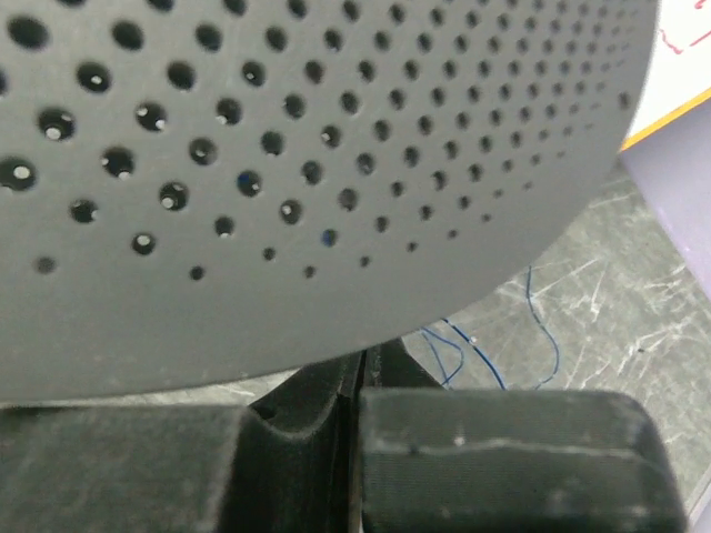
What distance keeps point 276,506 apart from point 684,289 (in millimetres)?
582

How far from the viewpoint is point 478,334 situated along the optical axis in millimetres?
409

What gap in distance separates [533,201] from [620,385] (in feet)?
1.50

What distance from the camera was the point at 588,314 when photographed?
0.45 meters

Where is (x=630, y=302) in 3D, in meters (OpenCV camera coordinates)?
(0.280, 0.037, 0.469)

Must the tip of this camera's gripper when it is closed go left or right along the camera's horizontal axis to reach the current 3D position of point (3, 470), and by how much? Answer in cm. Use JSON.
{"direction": "left", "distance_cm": 2.8}

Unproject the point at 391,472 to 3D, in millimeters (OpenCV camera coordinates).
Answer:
(2, 13, 30)

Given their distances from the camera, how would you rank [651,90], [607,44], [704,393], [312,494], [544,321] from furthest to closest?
[704,393] > [544,321] > [651,90] > [607,44] > [312,494]

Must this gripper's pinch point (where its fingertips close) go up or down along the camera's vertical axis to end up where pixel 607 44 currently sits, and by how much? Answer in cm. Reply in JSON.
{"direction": "up", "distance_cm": 5.6}

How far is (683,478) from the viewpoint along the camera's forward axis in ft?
1.47

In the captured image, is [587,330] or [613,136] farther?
[587,330]

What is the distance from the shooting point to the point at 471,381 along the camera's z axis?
1.307 feet

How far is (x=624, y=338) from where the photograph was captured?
1.503ft

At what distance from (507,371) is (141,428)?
0.41 meters

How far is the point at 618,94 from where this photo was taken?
0.272 ft

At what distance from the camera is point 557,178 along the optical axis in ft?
0.24

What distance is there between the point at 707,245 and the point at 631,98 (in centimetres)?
51.3

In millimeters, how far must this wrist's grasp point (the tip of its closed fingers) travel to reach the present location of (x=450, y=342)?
265

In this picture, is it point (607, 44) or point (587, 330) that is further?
point (587, 330)

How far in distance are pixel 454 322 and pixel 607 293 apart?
177 mm

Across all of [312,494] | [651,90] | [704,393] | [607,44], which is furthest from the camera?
[704,393]

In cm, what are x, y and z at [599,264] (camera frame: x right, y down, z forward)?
(24.4, -0.2, 46.5)

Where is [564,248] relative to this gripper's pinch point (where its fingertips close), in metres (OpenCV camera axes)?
(0.199, -0.036, 0.306)

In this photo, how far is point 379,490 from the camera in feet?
0.10

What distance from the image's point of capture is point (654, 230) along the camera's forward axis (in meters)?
0.50

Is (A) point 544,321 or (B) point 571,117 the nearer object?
(B) point 571,117

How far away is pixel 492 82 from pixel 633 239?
50.4 centimetres
